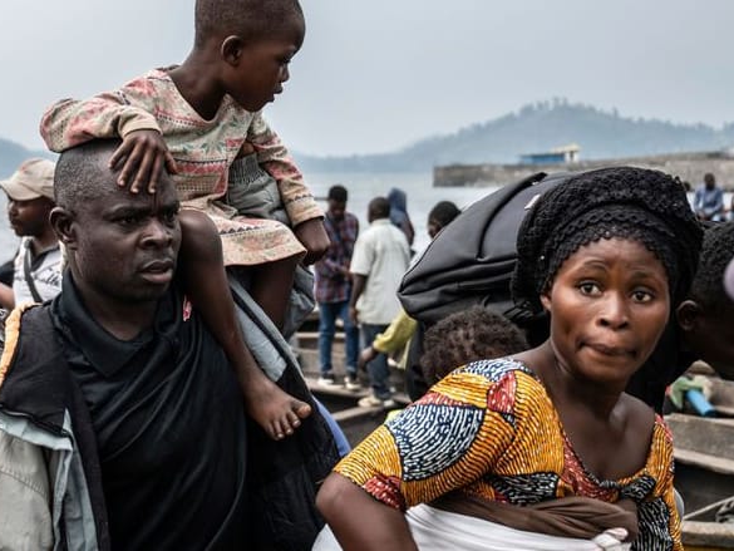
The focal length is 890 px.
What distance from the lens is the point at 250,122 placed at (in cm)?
228

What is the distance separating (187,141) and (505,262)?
2.73 ft

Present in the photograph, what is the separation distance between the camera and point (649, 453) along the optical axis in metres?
1.69

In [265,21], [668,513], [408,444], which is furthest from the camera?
[265,21]

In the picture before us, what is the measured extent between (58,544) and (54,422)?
23 cm

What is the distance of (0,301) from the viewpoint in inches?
192

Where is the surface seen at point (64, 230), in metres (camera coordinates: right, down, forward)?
(-0.63, -0.09, 1.87)

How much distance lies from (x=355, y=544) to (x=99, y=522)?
530mm

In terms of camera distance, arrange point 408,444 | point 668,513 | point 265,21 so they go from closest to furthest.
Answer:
point 408,444
point 668,513
point 265,21

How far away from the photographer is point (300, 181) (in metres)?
2.45

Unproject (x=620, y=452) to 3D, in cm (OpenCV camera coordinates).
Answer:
(47, 33, 165)

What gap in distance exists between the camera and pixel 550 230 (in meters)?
1.63

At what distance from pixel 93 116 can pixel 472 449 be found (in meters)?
1.03

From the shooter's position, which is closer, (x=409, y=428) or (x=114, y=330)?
(x=409, y=428)

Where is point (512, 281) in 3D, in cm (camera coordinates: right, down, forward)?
(29, 1, 180)

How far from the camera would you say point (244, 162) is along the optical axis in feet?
7.65

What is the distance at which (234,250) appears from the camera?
212cm

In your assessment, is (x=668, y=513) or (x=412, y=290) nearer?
(x=668, y=513)

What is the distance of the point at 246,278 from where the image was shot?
2.23m

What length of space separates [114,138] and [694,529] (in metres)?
3.16

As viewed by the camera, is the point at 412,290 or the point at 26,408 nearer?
the point at 26,408

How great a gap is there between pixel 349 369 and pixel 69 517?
658 centimetres

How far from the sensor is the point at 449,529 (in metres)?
1.55
